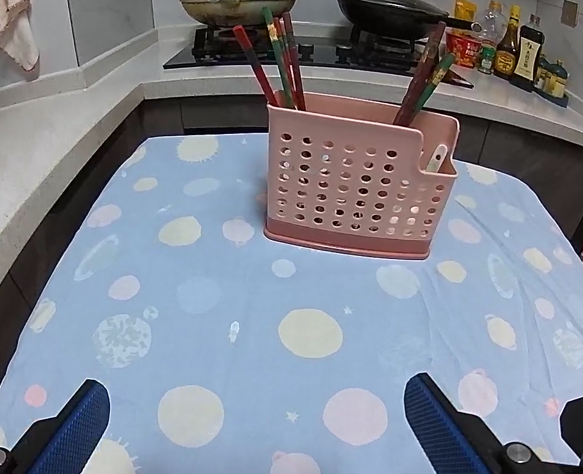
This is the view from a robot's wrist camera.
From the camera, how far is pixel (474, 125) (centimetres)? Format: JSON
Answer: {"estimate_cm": 75.9}
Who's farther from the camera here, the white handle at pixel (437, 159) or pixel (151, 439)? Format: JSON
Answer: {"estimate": "white handle at pixel (437, 159)"}
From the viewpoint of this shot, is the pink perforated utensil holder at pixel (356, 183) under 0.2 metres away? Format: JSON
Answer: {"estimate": false}
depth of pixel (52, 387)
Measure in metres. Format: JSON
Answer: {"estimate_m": 0.227}
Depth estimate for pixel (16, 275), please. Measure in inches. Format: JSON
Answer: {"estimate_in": 12.9}
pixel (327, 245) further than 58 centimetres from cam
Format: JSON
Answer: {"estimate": false}
